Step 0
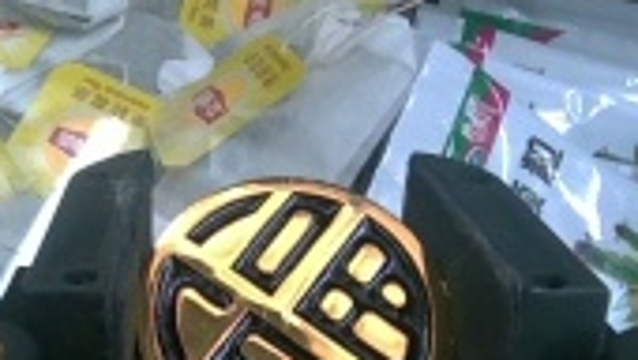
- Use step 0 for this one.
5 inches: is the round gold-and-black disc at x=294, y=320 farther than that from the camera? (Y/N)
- N.
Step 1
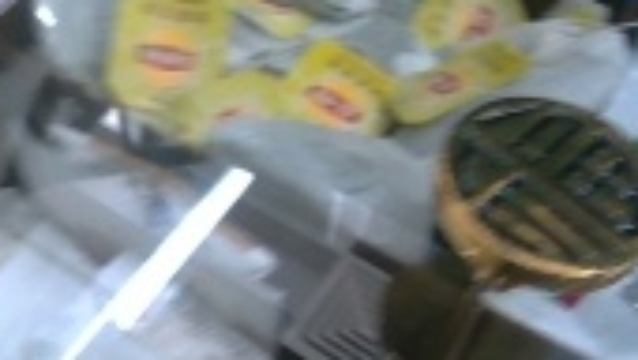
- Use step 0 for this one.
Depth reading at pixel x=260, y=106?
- Around 5.8 inches.
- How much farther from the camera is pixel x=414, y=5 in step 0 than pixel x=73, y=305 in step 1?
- 1.5 inches.
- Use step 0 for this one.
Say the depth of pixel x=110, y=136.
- Around 6.3 inches.
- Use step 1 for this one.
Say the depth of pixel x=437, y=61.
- Around 9.1 inches.
